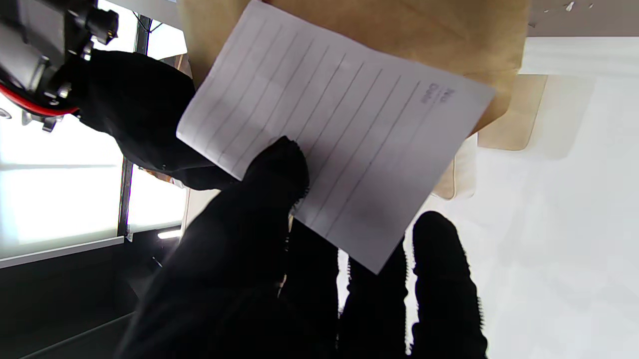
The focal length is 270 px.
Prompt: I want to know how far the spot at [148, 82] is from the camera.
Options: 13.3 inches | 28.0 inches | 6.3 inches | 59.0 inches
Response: 6.3 inches

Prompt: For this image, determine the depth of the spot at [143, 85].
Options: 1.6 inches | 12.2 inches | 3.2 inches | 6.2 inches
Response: 6.2 inches

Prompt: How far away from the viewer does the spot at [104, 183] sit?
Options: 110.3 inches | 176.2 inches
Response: 110.3 inches

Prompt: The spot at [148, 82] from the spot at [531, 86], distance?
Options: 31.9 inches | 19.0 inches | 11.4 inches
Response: 19.0 inches

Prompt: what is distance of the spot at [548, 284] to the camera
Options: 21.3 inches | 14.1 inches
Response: 14.1 inches

